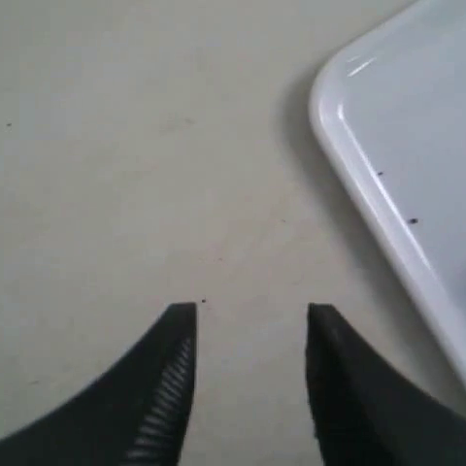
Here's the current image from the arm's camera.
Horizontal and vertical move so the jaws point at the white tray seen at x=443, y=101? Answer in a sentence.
That's 3.9 in to the right and 1.5 in up.

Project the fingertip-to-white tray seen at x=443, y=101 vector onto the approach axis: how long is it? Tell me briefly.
6.1 in more.

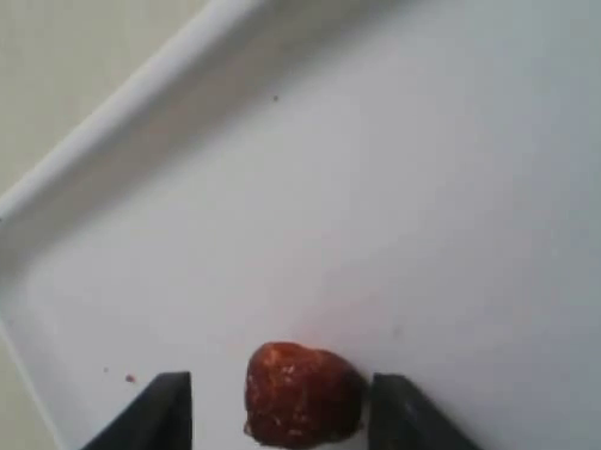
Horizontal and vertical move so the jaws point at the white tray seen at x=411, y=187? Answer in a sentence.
That's 0.9 in to the right and 1.8 in up.

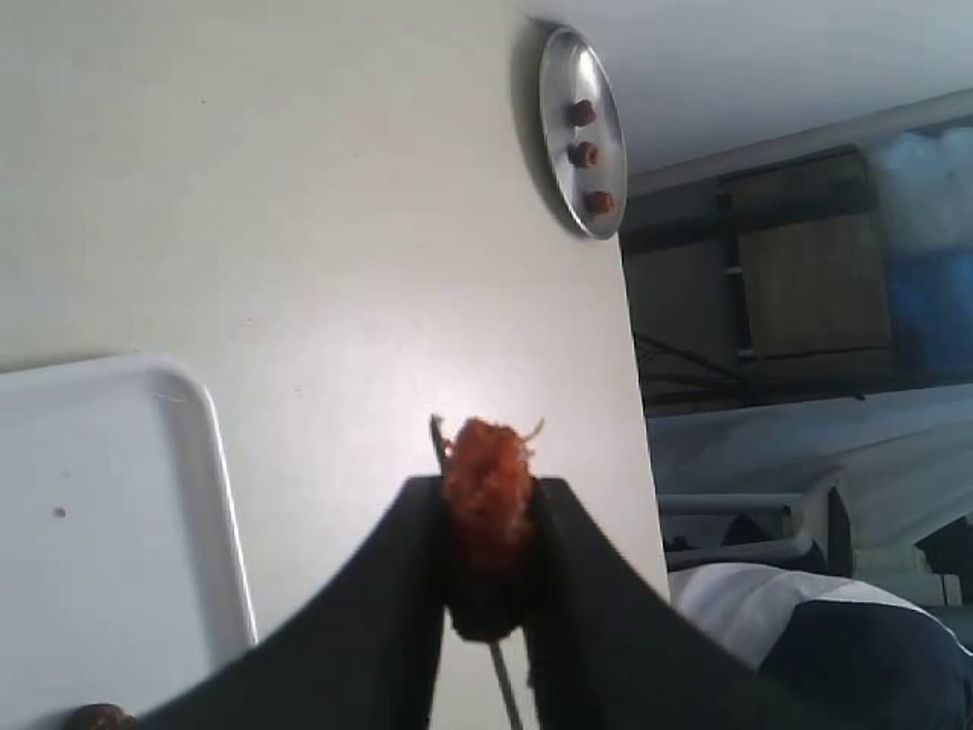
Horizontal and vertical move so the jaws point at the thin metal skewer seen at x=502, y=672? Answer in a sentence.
That's 0.4 in to the right and 13.0 in down.

